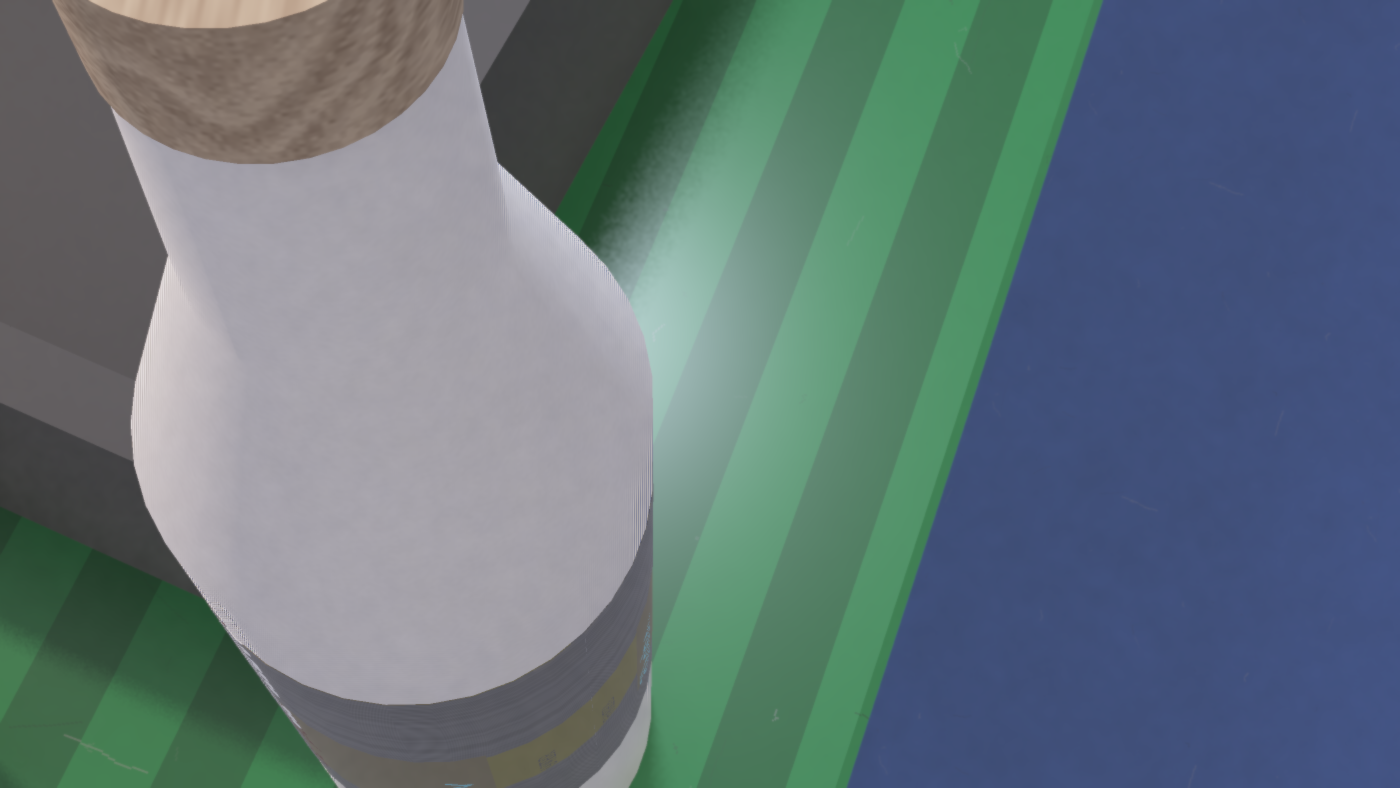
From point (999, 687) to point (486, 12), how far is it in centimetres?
93.9

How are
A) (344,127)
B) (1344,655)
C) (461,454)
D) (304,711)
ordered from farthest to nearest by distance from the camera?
1. (1344,655)
2. (304,711)
3. (461,454)
4. (344,127)

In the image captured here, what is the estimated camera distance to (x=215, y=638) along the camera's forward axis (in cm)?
34.1

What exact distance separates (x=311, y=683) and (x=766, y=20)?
0.741 ft

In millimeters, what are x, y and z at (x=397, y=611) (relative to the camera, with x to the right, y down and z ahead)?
(-32, 23, 195)

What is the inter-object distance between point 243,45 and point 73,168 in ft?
0.90

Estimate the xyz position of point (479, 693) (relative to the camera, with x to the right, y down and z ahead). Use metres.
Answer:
(-0.027, 0.036, 0.221)

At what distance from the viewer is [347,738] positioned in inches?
9.55

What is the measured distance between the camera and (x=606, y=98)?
0.38 meters

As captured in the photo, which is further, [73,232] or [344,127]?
[73,232]

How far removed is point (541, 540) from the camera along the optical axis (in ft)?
0.65

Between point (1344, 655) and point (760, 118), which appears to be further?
point (1344, 655)

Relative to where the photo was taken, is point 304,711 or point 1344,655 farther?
point 1344,655

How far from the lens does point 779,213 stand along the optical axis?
38.2cm

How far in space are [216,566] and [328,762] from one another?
3.37 inches

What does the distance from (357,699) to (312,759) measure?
120 millimetres

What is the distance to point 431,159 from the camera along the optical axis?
148mm

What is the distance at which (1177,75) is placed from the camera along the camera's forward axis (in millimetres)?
1385

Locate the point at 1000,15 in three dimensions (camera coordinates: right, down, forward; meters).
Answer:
(0.066, -0.084, 0.404)

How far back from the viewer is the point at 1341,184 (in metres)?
1.35

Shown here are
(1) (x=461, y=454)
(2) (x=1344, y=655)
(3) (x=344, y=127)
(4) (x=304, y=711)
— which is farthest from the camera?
(2) (x=1344, y=655)

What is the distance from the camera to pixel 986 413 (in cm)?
126.5

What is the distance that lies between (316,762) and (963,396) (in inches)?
5.63
